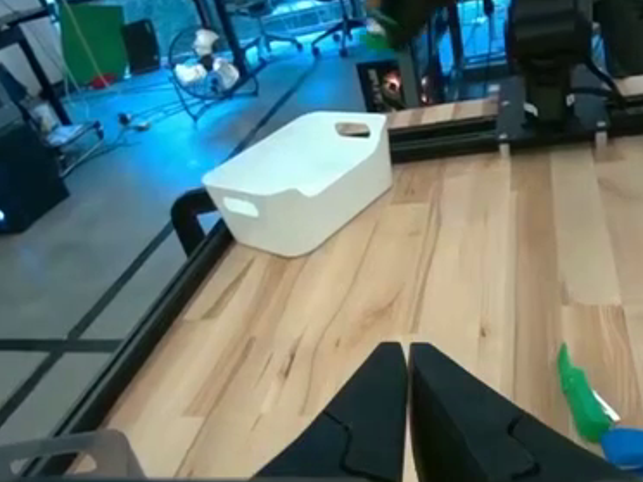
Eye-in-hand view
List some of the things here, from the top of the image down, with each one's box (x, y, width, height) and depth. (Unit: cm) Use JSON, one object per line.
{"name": "black computer tower", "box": [123, 19, 38, 55], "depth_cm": 483.8}
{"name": "fan", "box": [168, 26, 91, 95], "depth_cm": 434.4}
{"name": "white plastic bin", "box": [202, 112, 190, 145], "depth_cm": 55.1}

